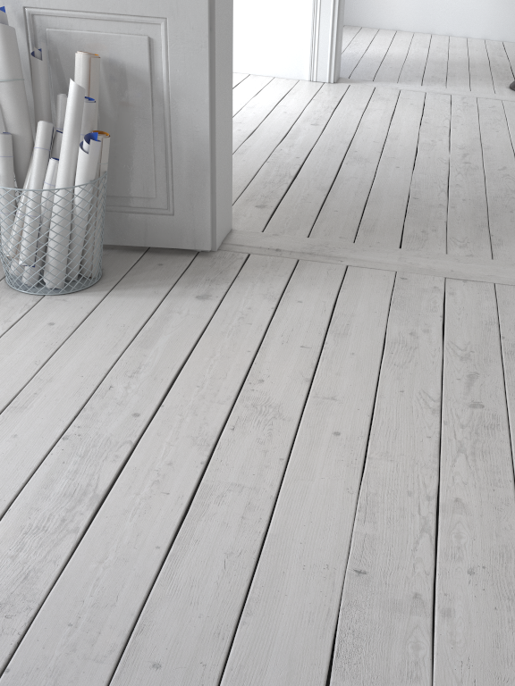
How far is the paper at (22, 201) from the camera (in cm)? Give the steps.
Endpoints: (33, 157), (8, 259)
True span ≈ 32.1 cm
Span in the image = √((33 − 8)² + (259 − 157)²) = 105 px
Focal length ≈ 790 px
Distance = focal length × true span / span in the image = 790 × 32.1 / 105 = 241.5 cm
